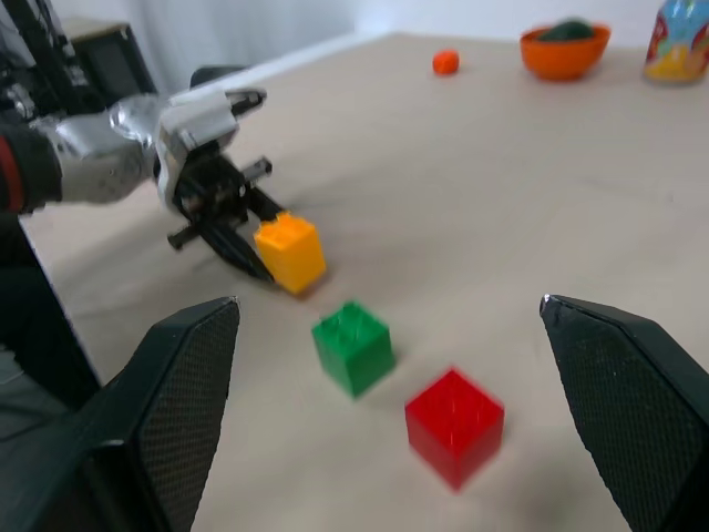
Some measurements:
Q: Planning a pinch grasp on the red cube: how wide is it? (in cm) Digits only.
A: 4.1
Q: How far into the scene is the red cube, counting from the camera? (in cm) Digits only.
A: 17.4
